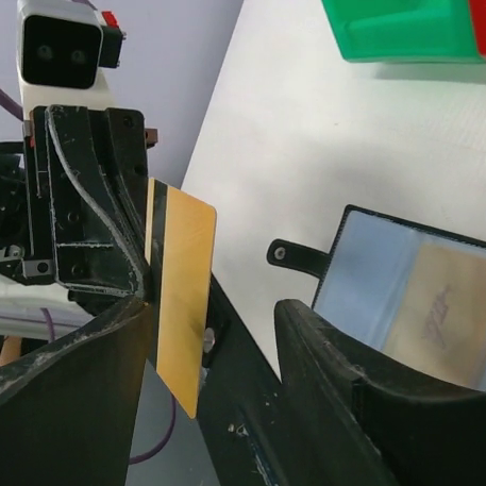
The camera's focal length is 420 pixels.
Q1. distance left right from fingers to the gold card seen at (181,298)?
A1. Left 1.2 cm.

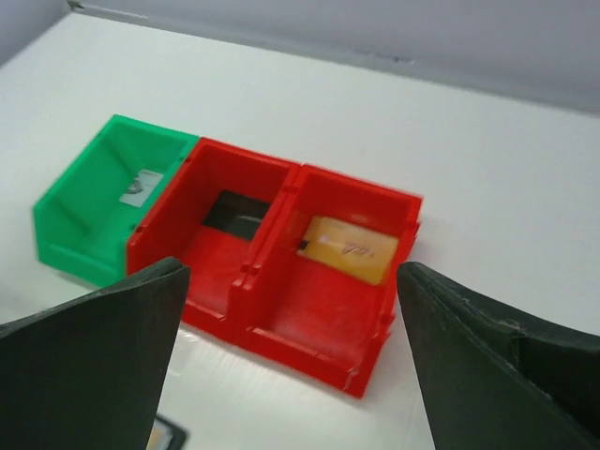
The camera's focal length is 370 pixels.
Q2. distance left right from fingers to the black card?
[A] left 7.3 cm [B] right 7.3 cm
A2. A

